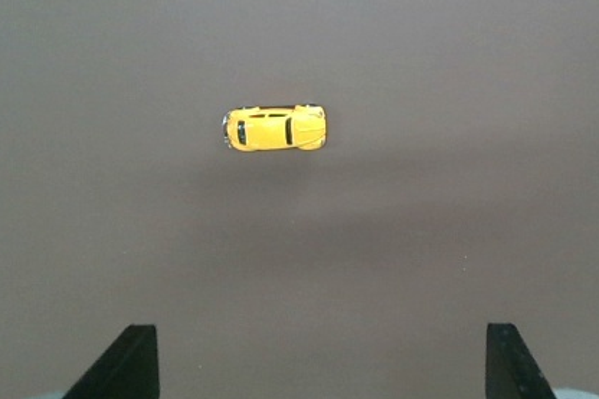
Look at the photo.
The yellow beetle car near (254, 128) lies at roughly 58.5cm from the camera.
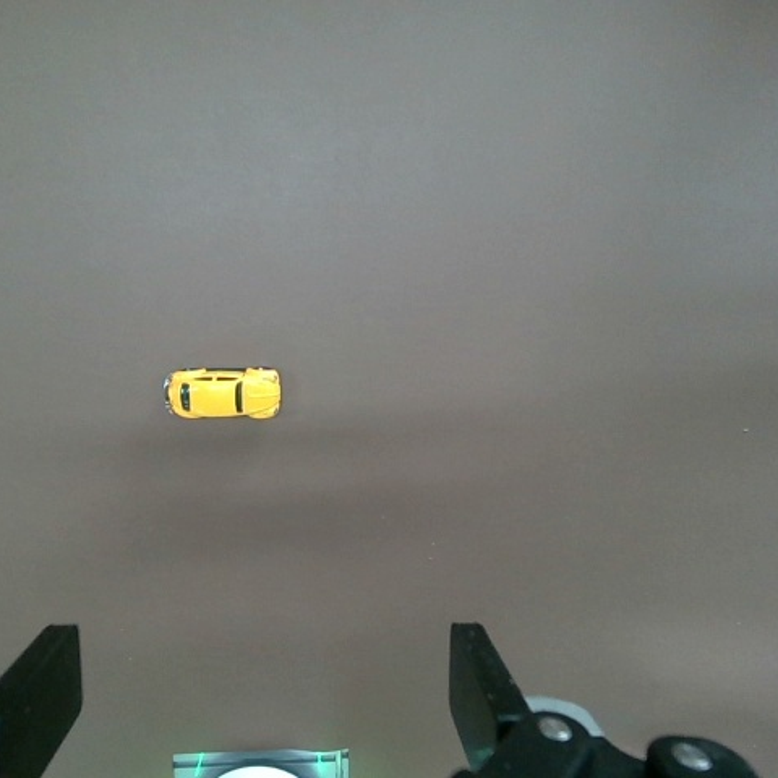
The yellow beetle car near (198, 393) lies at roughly 58.1cm from the camera.
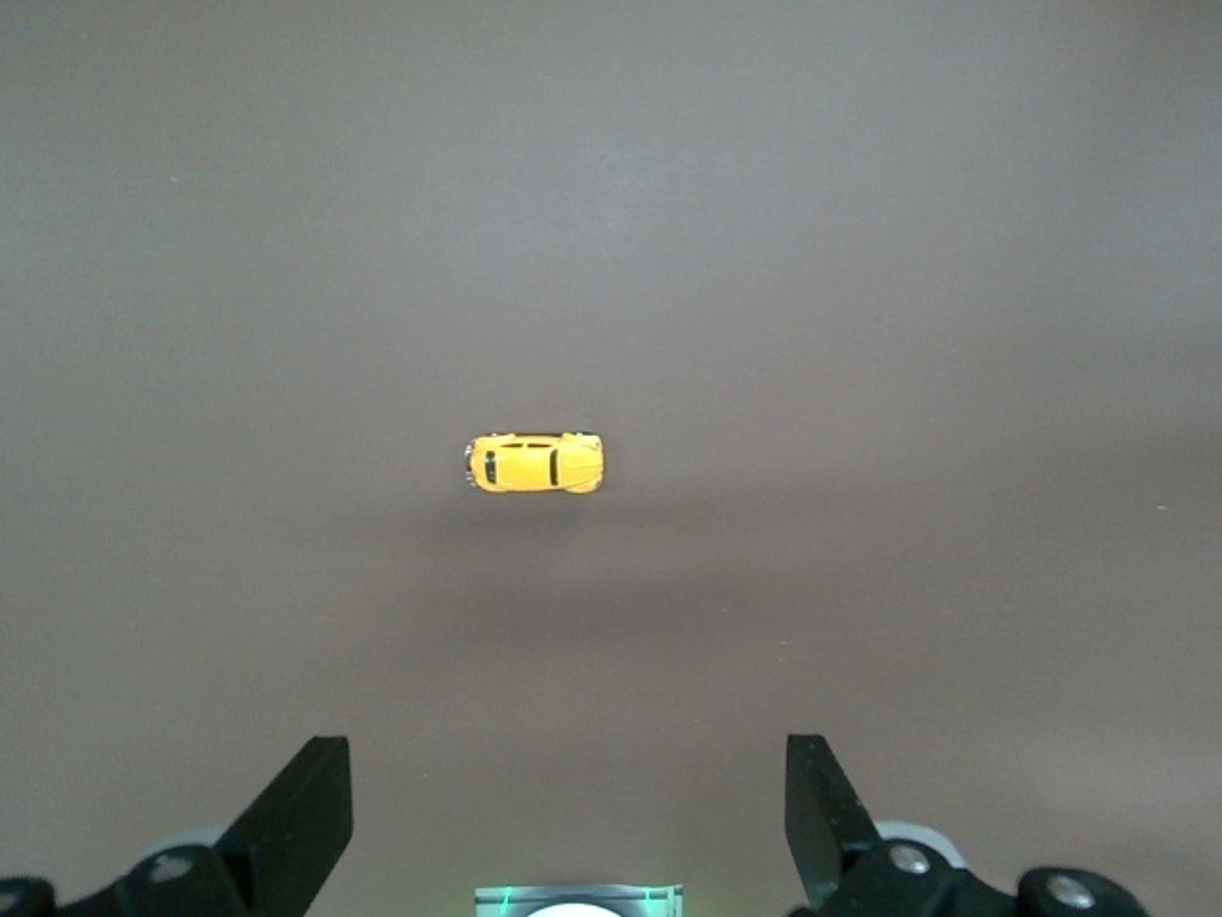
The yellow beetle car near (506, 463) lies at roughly 57.8cm from the camera.
